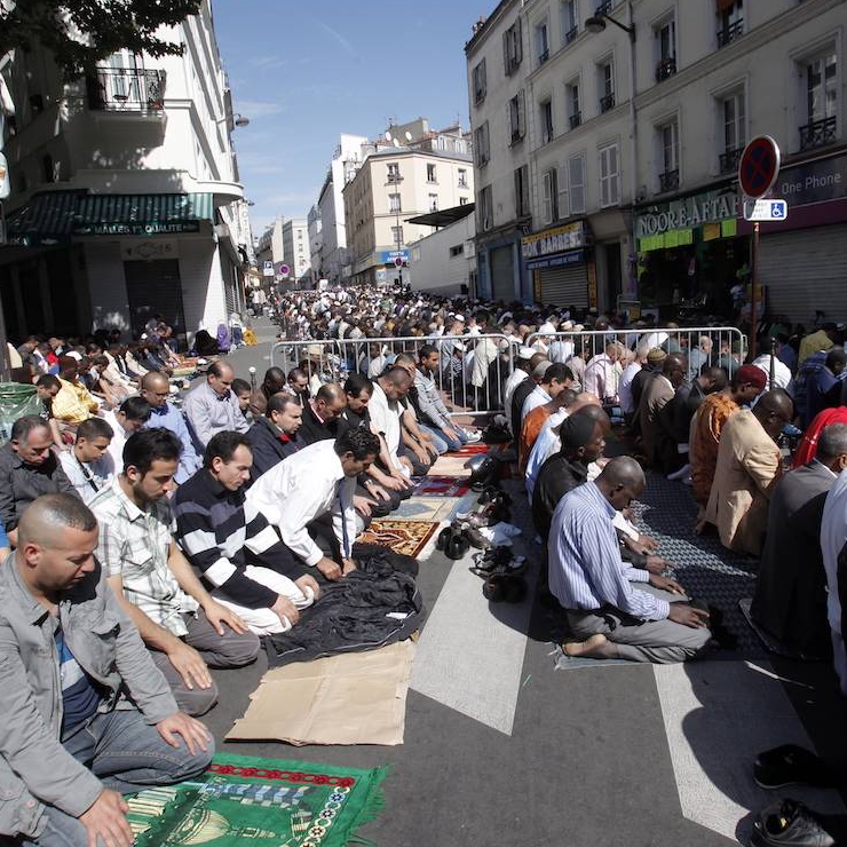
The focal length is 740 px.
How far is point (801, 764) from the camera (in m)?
3.160
